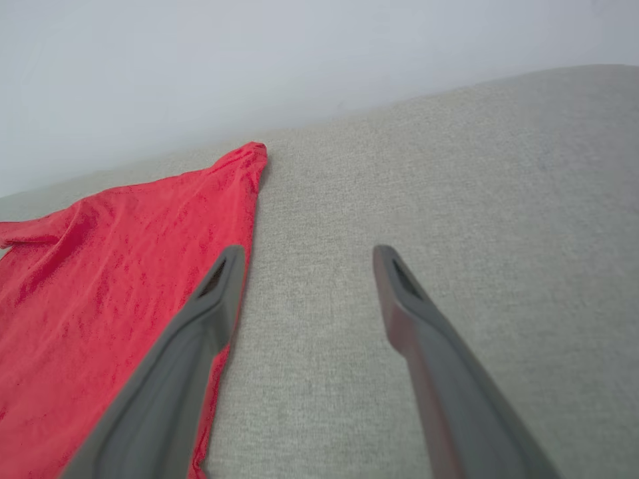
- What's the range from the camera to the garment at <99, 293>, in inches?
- 10.4 inches
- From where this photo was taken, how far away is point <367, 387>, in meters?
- 0.180 meters
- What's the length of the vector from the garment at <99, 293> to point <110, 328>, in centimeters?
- 4.3 centimeters
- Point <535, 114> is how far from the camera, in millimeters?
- 284 millimeters
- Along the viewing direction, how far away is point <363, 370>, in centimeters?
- 18.5 centimeters
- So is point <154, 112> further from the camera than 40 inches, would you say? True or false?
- false
